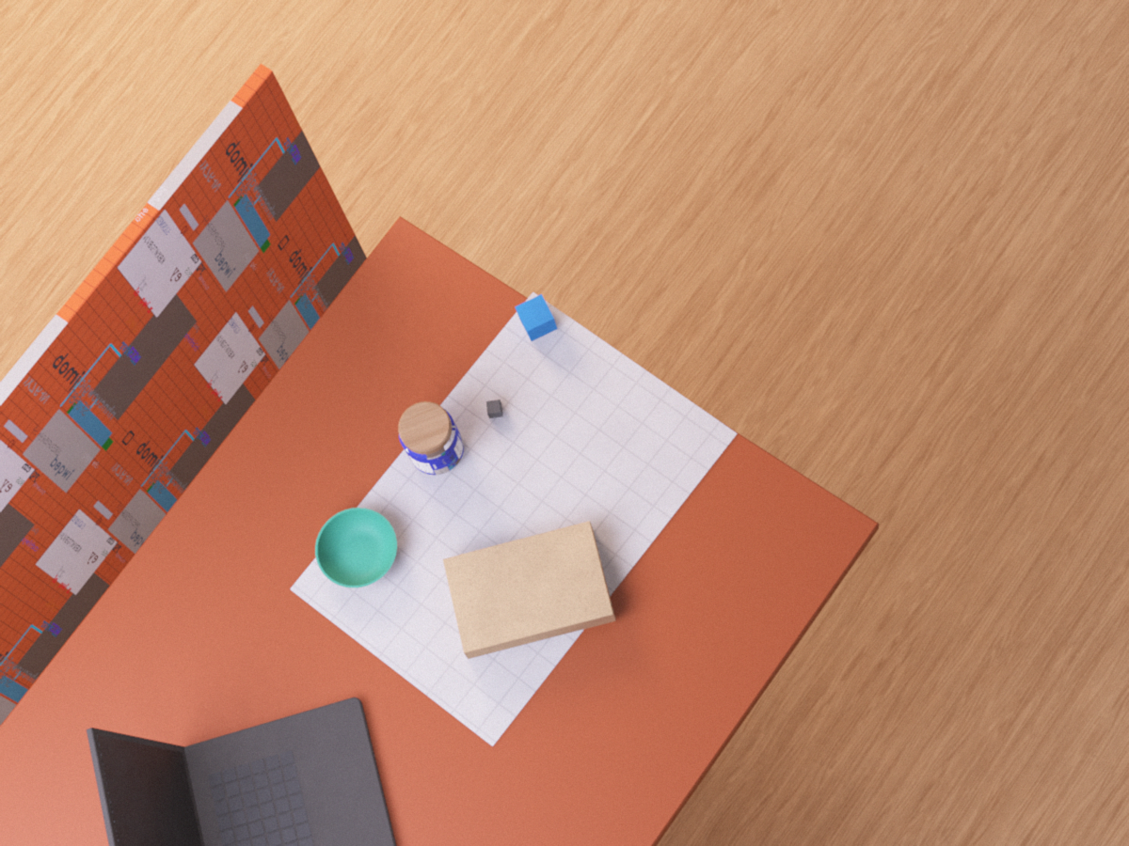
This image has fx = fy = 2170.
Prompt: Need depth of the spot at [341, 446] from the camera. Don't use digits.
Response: Nine feet

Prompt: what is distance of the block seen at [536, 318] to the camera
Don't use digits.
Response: Nine feet

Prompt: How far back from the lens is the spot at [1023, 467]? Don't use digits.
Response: Twelve feet

